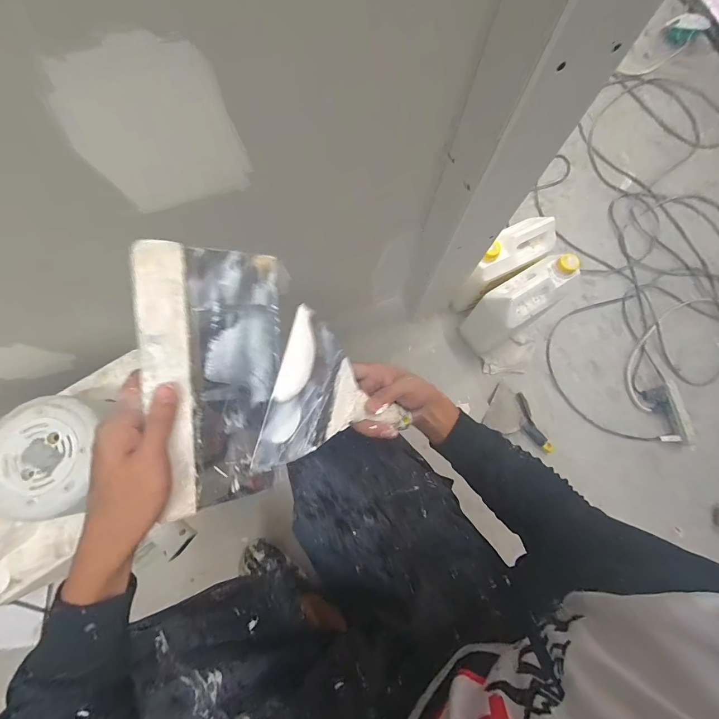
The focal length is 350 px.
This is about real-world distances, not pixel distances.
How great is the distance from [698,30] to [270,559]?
74.97 inches

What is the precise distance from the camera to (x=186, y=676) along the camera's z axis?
33.4cm

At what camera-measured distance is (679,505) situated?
0.815 metres

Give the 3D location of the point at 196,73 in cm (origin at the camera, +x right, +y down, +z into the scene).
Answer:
(-13.2, -23.1, 28.0)

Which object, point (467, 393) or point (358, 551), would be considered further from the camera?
point (467, 393)

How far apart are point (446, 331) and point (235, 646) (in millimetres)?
735

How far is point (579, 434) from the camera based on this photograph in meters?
0.873

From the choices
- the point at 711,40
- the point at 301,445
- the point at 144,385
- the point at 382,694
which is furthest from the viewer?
the point at 711,40

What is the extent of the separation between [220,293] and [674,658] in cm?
40.5

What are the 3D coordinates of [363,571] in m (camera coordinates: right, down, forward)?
(0.005, 0.287, 0.468)

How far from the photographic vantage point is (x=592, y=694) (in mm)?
213

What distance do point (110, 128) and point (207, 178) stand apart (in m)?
0.094

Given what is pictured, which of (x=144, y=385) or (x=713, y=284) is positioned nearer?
(x=144, y=385)

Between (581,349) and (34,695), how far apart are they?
1.080m

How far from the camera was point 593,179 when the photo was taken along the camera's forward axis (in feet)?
3.358

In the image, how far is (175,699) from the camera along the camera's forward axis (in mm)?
319

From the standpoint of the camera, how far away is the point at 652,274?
95.4 centimetres

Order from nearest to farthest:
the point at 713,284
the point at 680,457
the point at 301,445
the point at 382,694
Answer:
the point at 301,445, the point at 382,694, the point at 680,457, the point at 713,284

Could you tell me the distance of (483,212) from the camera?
1.622 ft

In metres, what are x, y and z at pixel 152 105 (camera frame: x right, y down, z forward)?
(-0.175, -0.215, 0.293)

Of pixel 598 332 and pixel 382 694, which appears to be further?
pixel 598 332

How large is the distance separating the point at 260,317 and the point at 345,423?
141 millimetres

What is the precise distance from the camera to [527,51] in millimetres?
301
